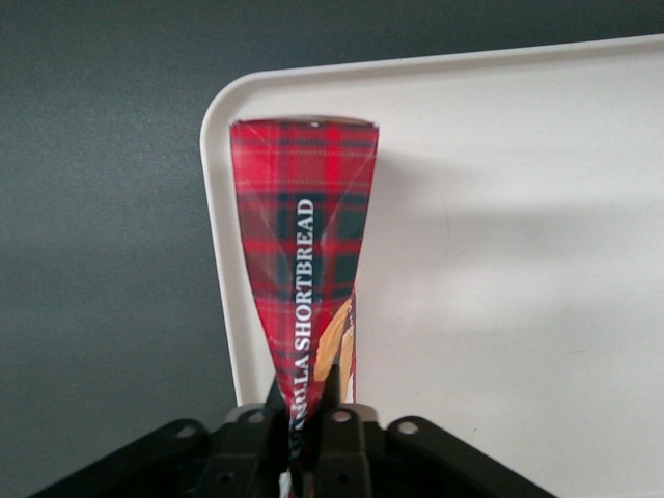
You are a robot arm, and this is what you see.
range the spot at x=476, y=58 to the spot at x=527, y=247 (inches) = 3.9
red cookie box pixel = x=306, y=239
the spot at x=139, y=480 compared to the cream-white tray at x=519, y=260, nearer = spot at x=139, y=480
